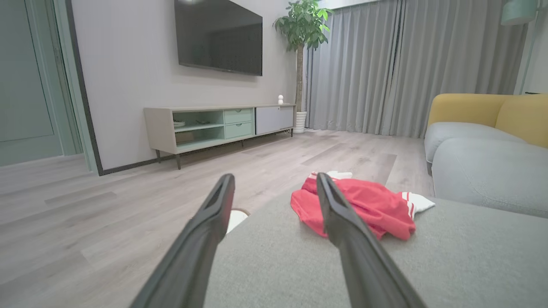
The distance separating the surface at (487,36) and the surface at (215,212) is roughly 4.17 metres.
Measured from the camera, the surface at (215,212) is 0.08 metres away.
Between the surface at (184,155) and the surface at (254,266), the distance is 2.13 metres.
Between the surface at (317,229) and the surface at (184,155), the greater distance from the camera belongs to the surface at (184,155).
